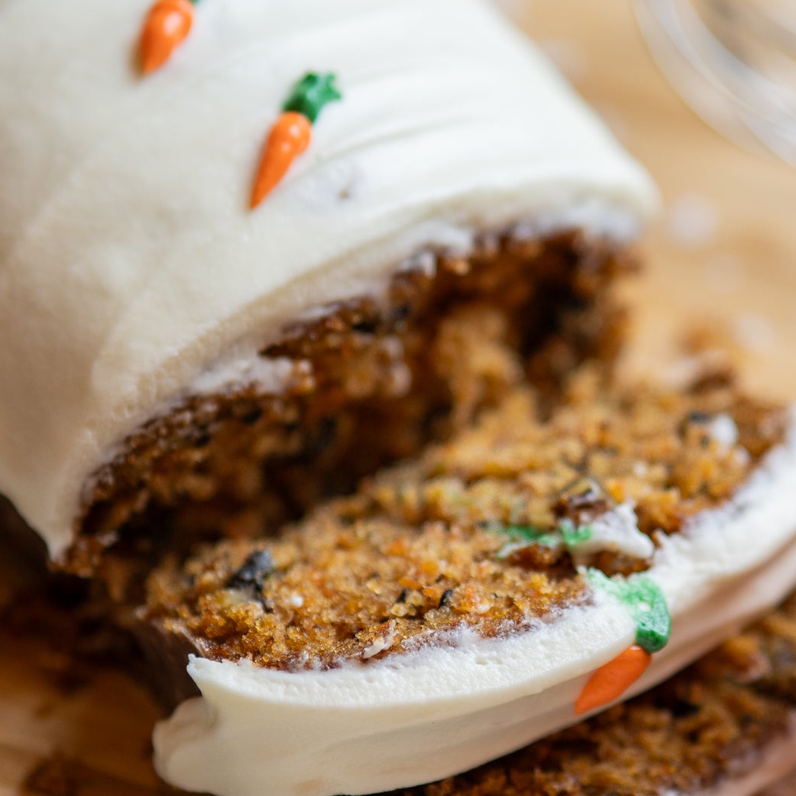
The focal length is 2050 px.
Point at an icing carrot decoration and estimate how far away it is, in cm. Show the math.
Location: (644, 639)
Opposite edges: (599, 708), (648, 576)
Size in the image = sqrt((648 - 599)^2 + (708 - 576)^2) = 141 px
Actual size ≈ 2.0 cm
Distance = focal length * actual size / size in the image = 2050 * 2.0 / 141 = 29.1 cm
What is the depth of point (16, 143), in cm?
30.4
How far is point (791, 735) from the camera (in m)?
0.317
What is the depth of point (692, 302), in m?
0.394
